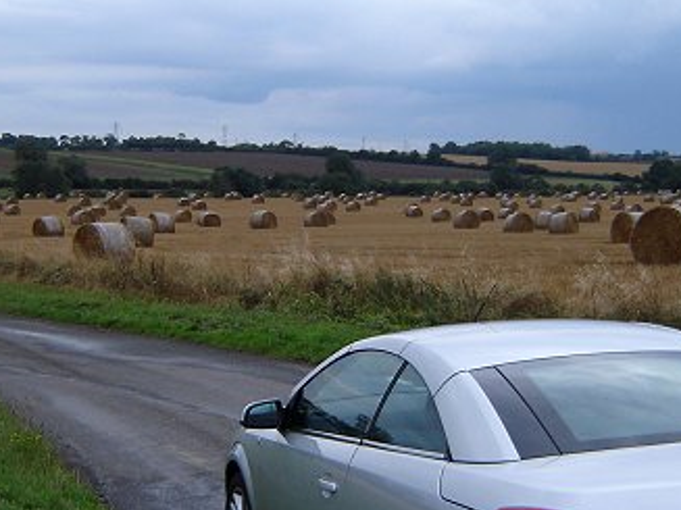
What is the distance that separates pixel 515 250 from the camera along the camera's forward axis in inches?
1472

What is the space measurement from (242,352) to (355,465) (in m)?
13.0

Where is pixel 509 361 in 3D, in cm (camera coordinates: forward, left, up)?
(504, -66, -42)

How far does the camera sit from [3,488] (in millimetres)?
8400

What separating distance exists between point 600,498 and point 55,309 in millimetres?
21366

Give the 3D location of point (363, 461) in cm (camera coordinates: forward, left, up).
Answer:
(529, -9, -85)

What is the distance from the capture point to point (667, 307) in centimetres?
1633

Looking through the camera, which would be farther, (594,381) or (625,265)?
(625,265)

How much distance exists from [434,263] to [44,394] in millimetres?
17880

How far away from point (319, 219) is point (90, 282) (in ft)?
105

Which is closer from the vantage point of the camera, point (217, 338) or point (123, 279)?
point (217, 338)

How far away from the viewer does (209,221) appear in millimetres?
58083

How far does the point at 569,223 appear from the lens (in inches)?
1860

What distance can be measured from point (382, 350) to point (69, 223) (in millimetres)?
53175

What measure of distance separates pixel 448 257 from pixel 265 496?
93.2ft

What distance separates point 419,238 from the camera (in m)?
46.0

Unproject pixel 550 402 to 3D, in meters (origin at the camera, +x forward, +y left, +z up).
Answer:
(4.76, -0.78, -0.55)

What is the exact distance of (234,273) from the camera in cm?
2452

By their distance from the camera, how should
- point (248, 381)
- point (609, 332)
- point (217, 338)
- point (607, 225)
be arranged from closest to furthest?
point (609, 332)
point (248, 381)
point (217, 338)
point (607, 225)

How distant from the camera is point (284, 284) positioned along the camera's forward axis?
72.6 ft

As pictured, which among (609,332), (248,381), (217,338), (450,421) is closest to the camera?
(450,421)

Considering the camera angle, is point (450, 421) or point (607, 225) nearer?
point (450, 421)

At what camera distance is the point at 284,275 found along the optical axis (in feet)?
73.1
